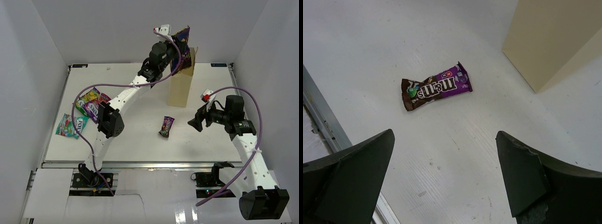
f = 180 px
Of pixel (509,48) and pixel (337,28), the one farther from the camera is pixel (337,28).
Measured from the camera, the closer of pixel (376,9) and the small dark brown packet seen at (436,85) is the small dark brown packet seen at (436,85).
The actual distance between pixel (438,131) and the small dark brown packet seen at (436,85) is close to 83 millimeters.
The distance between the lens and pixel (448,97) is 348 millimeters.
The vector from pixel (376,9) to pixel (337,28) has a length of 98 millimeters.
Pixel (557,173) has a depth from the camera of 66 millimeters.
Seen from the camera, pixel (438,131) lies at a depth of 336 millimeters.
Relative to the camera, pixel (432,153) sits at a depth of 328 millimeters.
